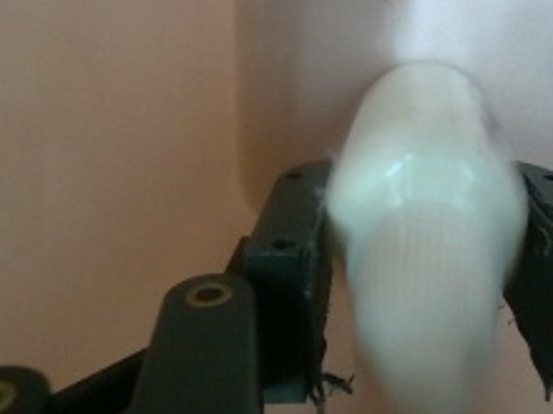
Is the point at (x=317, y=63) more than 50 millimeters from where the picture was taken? yes
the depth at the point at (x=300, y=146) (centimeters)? approximately 12.4 centimeters
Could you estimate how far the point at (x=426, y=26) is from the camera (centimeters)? approximately 10.0 centimeters
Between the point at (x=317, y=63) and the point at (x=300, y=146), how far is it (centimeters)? approximately 1.9 centimeters
